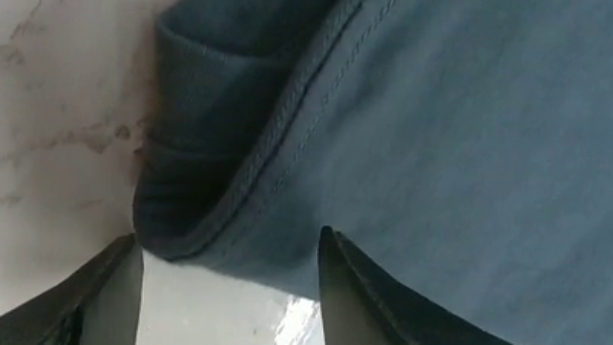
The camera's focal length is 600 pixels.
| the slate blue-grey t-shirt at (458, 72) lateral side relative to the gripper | right |
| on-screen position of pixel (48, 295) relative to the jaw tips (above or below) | below |
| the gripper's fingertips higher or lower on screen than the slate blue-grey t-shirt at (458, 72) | lower |
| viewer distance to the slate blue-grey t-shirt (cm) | 16 |
